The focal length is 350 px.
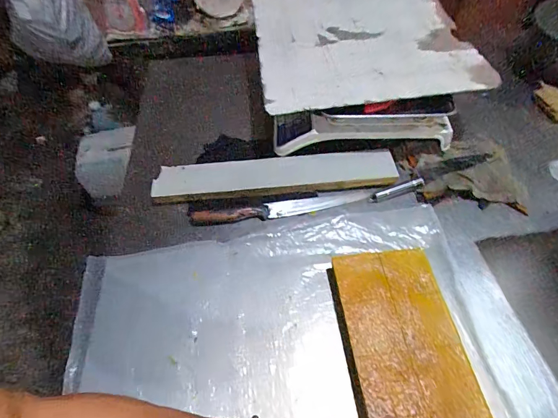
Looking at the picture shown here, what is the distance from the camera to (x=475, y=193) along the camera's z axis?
63.4cm

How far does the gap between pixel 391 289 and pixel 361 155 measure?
27.8cm

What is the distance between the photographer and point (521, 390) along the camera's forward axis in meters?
0.463

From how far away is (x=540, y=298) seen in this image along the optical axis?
538 millimetres

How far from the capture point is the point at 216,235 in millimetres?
600

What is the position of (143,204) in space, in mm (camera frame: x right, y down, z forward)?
(-241, -8, 630)

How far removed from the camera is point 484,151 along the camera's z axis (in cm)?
67.4

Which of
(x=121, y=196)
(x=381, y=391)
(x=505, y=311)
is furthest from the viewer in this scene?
(x=121, y=196)

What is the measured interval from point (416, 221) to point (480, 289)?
143mm

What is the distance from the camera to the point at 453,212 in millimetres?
620

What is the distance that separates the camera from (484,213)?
620 millimetres

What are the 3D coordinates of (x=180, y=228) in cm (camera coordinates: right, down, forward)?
(-17.2, 3.4, 61.7)

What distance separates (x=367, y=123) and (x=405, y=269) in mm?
271

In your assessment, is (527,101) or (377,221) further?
(527,101)

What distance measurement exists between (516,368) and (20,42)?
0.722 meters

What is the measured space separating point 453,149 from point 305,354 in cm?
46.9

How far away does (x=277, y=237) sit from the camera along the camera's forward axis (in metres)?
0.598

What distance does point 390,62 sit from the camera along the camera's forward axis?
68.8cm

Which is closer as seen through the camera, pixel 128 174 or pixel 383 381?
pixel 383 381

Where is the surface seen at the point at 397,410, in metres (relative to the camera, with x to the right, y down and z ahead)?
(0.144, 0.246, 0.428)

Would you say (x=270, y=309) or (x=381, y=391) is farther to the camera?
(x=270, y=309)

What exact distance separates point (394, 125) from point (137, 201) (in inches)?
19.07

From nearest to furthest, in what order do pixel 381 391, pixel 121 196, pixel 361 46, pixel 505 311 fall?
pixel 381 391
pixel 505 311
pixel 121 196
pixel 361 46
